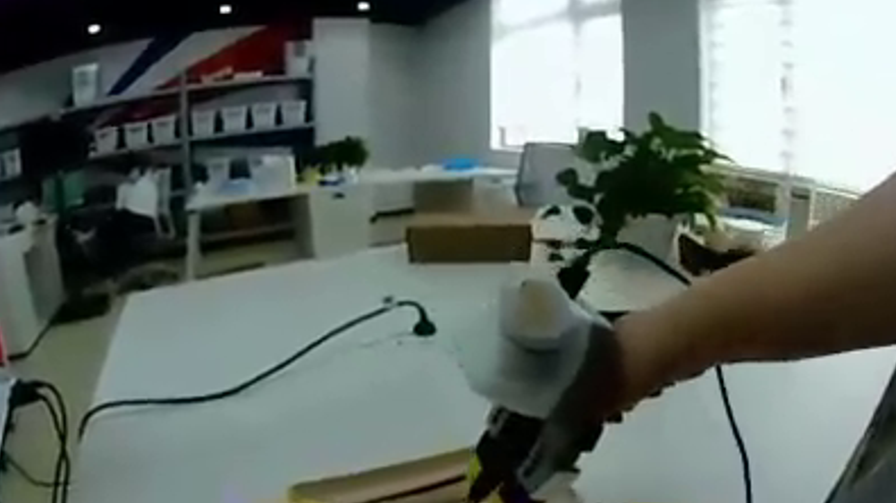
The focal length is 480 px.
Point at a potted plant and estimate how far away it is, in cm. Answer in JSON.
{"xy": [654, 182], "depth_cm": 107.1}
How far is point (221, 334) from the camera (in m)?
0.739
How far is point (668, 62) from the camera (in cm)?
259.5
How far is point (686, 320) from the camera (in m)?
0.255
